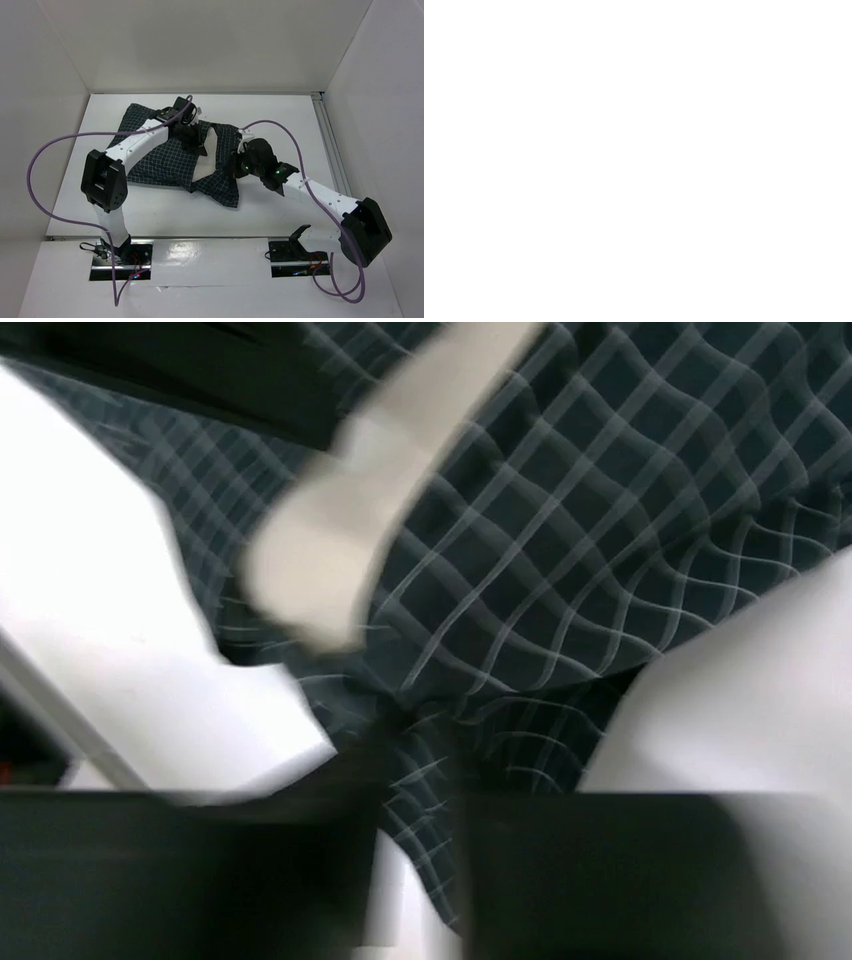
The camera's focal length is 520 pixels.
Seen from the camera, the pillow at pixel (348,522) lies at a depth of twenty-one centimetres.
The left/right gap between the gripper fingers and the pillow at pixel (348,522) measures three centimetres left.
